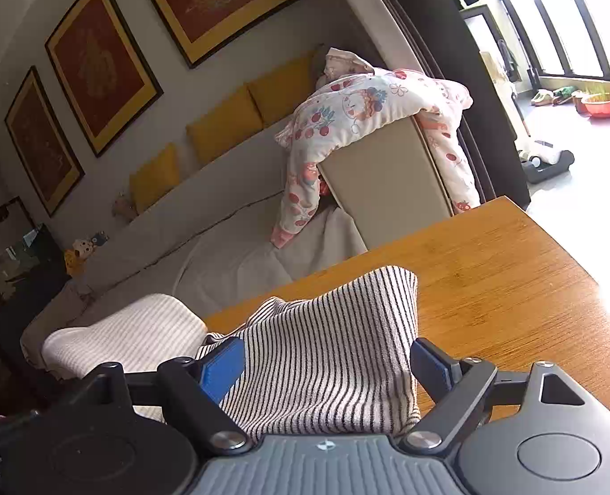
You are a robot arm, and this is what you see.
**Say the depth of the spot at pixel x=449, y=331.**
roughly 0.184 metres

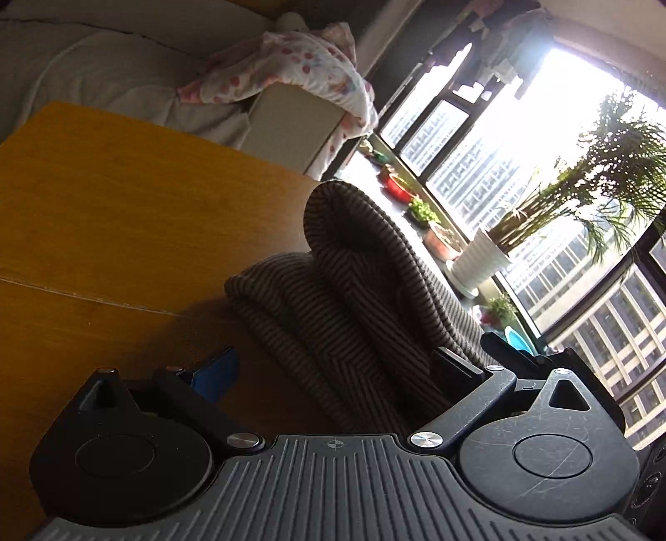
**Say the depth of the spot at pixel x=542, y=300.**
roughly 1.814 metres

